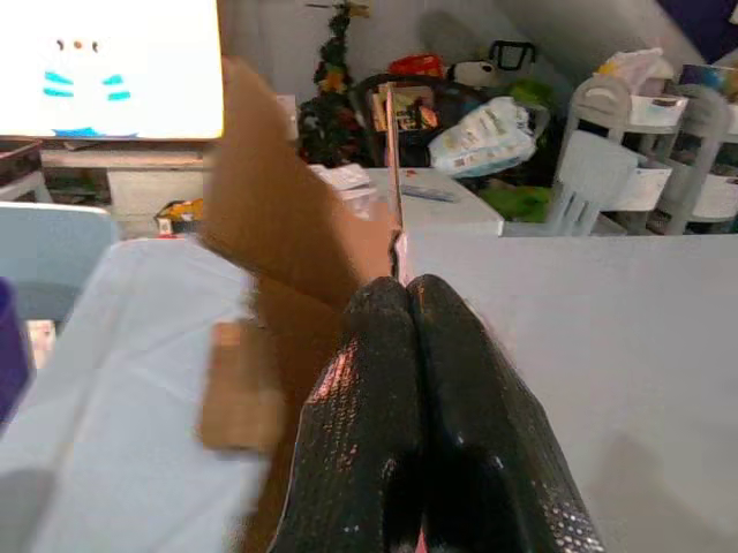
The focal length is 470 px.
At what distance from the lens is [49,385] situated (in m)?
0.245

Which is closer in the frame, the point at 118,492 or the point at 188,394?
the point at 118,492

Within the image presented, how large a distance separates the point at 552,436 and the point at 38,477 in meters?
0.220

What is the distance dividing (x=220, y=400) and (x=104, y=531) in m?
0.069

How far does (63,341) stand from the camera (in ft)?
0.906

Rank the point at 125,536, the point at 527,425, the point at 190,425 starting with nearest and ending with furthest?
the point at 527,425 < the point at 125,536 < the point at 190,425

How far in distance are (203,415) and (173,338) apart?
0.076 meters

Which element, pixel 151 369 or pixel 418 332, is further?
pixel 151 369

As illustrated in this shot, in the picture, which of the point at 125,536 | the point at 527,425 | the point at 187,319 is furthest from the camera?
the point at 187,319

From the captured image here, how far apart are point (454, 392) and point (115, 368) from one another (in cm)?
24.9

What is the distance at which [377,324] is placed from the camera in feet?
0.240

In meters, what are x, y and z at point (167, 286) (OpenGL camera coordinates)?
(-0.139, -0.013, -0.337)

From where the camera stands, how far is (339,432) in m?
0.058

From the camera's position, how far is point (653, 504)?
0.210 metres

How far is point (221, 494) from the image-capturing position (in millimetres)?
196

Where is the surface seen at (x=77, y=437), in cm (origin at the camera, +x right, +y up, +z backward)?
(-13.1, -7.8, -21.8)

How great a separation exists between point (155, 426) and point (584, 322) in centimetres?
28.8

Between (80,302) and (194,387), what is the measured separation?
0.124m

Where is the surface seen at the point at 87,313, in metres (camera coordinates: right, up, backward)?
(-0.176, -0.029, -0.302)

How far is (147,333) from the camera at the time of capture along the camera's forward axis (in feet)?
0.944

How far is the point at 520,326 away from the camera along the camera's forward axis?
32.9 cm

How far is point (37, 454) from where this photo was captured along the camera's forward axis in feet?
0.683

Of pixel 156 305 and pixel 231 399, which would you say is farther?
pixel 156 305
